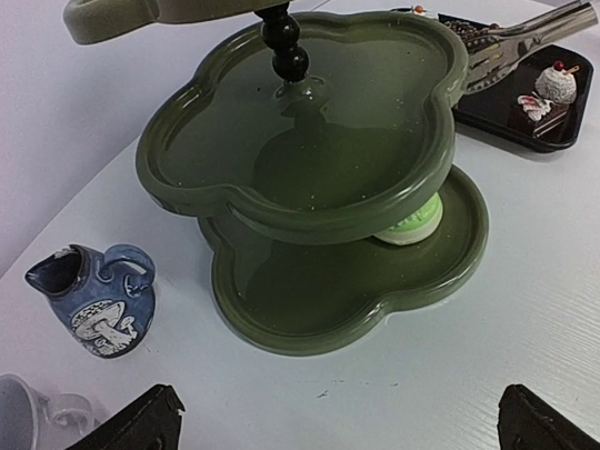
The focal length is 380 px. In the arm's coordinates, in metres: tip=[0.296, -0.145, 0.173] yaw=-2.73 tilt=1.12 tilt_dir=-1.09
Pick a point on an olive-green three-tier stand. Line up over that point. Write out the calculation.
Olive-green three-tier stand: pixel (331, 325)
Going straight down, the gripper lands at: (377, 447)
Gap right in the image ~ -0.030 m
Gap up in the image ~ 0.094 m
Image right, in the arm's axes = (cos(yaw), sin(yaw)) = (cos(-2.73), sin(-2.73)) = (-0.916, -0.400)
Image up, in the arm's axes = (-sin(yaw), cos(yaw)) = (0.400, -0.916)
Move = gap right * image right + gap up * image up = -0.030 * (-0.916, -0.400) + 0.094 * (0.400, -0.916) = (0.065, -0.074) m
Goal = tip + move = (0.296, -0.145) + (0.065, -0.074) = (0.361, -0.219) m
Length of the move = sqrt(0.065**2 + (-0.074)**2) = 0.098 m
Lined up to begin with (within 0.02 m)? 0.098 >= 0.02, so no
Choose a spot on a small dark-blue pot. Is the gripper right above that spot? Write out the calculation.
Small dark-blue pot: pixel (98, 296)
Going straight down, the gripper lands at: (377, 447)
Gap right in the image ~ -0.212 m
Gap up in the image ~ 0.094 m
Image right, in the arm's axes = (cos(yaw), sin(yaw)) = (cos(-2.73), sin(-2.73)) = (-0.916, -0.400)
Image up, in the arm's axes = (-sin(yaw), cos(yaw)) = (0.400, -0.916)
Move = gap right * image right + gap up * image up = -0.212 * (-0.916, -0.400) + 0.094 * (0.400, -0.916) = (0.232, -0.001) m
Goal = tip + move = (0.296, -0.145) + (0.232, -0.001) = (0.528, -0.146) m
Length of the move = sqrt(0.232**2 + (-0.001)**2) = 0.232 m
Lined up (within 0.02 m)? 0.232 >= 0.02, so no
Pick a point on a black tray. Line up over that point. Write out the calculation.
Black tray: pixel (497, 112)
Going straight down, the gripper lands at: (377, 447)
Gap right in the image ~ 0.163 m
Gap up in the image ~ 0.335 m
Image right, in the arm's axes = (cos(yaw), sin(yaw)) = (cos(-2.73), sin(-2.73)) = (-0.916, -0.400)
Image up, in the arm's axes = (-sin(yaw), cos(yaw)) = (0.400, -0.916)
Move = gap right * image right + gap up * image up = 0.163 * (-0.916, -0.400) + 0.335 * (0.400, -0.916) = (-0.015, -0.372) m
Goal = tip + move = (0.296, -0.145) + (-0.015, -0.372) = (0.281, -0.517) m
Length of the move = sqrt((-0.015)**2 + (-0.372)**2) = 0.372 m
Lined up to begin with (within 0.02 m)? 0.372 >= 0.02, so no
